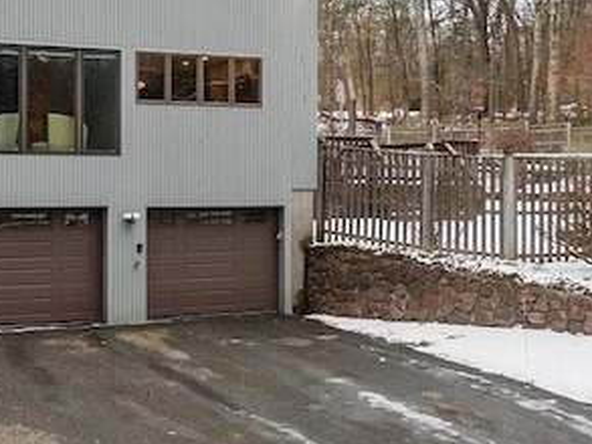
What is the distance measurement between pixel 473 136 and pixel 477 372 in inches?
629

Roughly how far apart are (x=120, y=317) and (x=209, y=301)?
146cm

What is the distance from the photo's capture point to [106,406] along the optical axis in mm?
8008

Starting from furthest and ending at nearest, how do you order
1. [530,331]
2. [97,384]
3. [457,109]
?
[457,109], [530,331], [97,384]

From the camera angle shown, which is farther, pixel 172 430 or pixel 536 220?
pixel 536 220

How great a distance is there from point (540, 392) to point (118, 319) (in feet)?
20.0

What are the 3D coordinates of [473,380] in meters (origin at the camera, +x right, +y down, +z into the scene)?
(1.71, 1.52, 9.29)

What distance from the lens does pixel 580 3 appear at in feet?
106

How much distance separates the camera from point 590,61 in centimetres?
2497

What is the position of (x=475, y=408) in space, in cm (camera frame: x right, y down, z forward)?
(153, 159, 825)

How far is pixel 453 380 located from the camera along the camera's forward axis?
9.28 metres

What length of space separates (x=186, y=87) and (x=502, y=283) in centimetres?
521

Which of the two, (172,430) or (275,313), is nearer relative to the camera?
(172,430)

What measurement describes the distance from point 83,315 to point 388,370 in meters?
4.86

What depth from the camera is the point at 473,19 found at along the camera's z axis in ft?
119

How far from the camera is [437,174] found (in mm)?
12009

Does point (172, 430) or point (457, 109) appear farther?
point (457, 109)

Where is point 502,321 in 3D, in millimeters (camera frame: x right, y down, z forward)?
(2387, 1144, 11098)

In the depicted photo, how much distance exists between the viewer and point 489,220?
1153cm

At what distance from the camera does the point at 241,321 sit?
13055mm

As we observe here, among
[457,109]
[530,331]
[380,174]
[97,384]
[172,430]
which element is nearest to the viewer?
[172,430]

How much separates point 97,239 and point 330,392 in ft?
17.1

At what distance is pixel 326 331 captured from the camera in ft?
39.6
